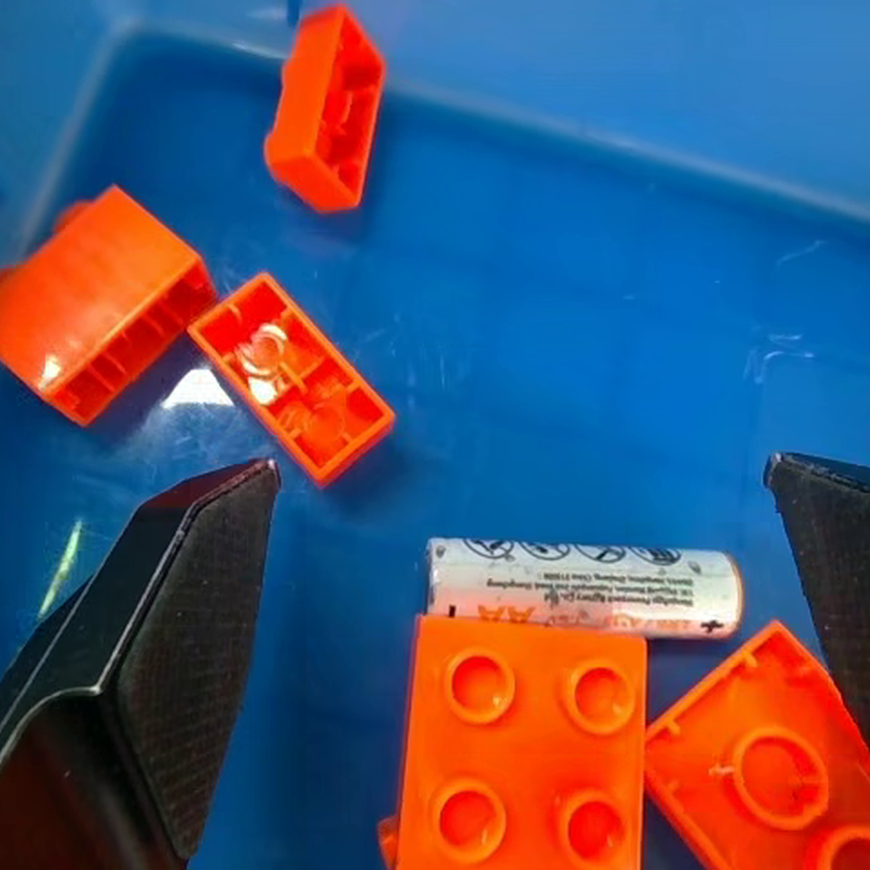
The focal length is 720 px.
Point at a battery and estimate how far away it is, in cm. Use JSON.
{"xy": [629, 589], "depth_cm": 12.0}
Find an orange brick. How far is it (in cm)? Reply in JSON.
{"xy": [524, 738], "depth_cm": 9.5}
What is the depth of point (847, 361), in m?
0.151
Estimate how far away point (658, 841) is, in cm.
11.3
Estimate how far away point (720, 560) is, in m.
0.125
